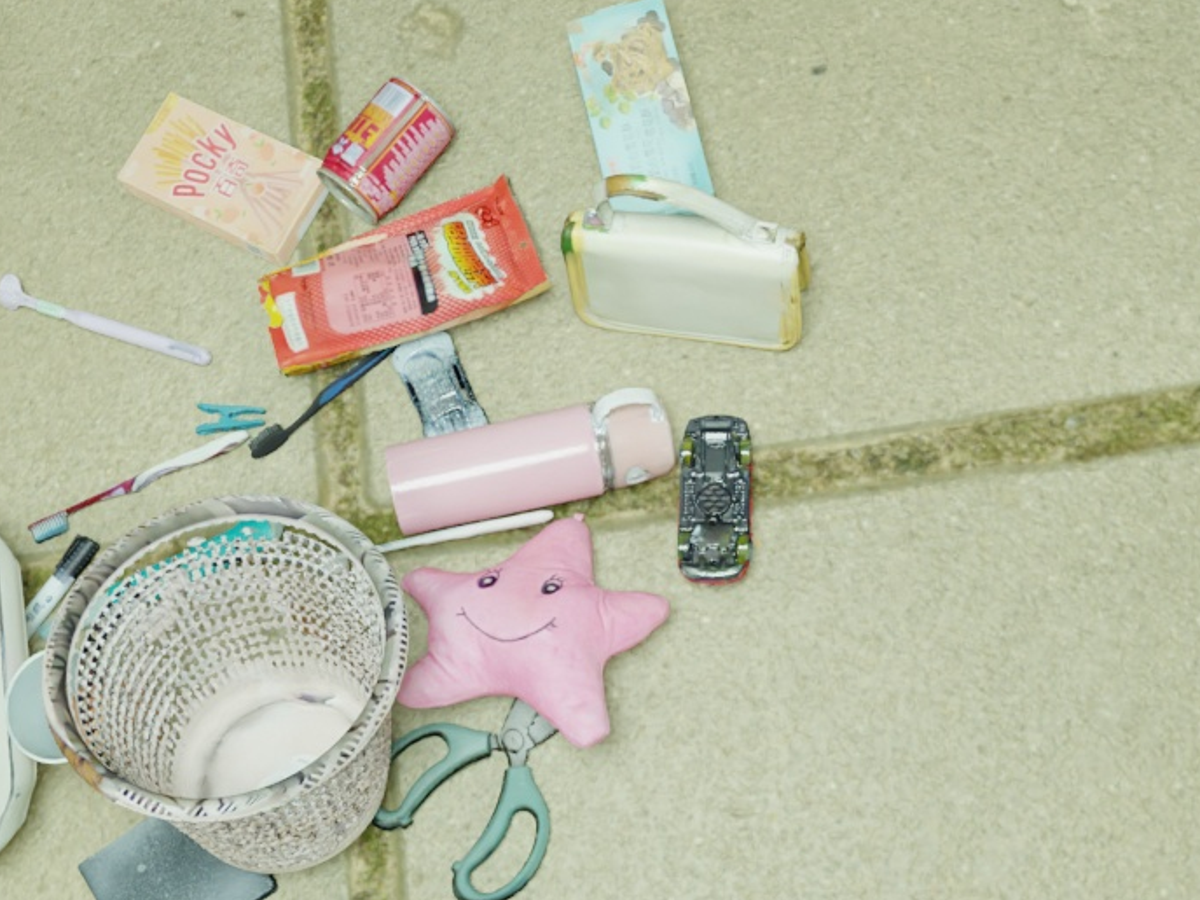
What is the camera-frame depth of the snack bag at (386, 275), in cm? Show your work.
Edge pixels: (269, 336), (529, 230)
Actual size across the view ≈ 20.8 cm
Size in pixels = √((529 − 269)² + (336 − 230)²) = 281 px
Focal length ≈ 1600 px
Distance = focal length × actual size ÷ size in pixels = 1600 × 20.8 ÷ 281 = 118.4 cm
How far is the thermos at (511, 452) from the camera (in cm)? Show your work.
Edge pixels: (391, 497), (671, 428)
Actual size across the view ≈ 20.2 cm
Size in pixels = √((671 − 391)² + (497 − 428)²) = 288 px
Distance = focal length × actual size ÷ size in pixels = 1600 × 20.2 ÷ 288 = 112.2 cm
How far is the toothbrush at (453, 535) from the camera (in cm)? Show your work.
Edge pixels: (374, 547), (554, 514)
Actual size across the view ≈ 13.1 cm
Size in pixels = √((554 − 374)² + (547 − 514)²) = 183 px
Distance = focal length × actual size ÷ size in pixels = 1600 × 13.1 ÷ 183 = 114.5 cm
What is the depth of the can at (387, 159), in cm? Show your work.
Edge pixels: (430, 97), (342, 198)
Actual size across the view ≈ 10.1 cm
Size in pixels = √((430 − 342)² + (198 − 97)²) = 134 px
Distance = focal length × actual size ÷ size in pixels = 1600 × 10.1 ÷ 134 = 120.6 cm
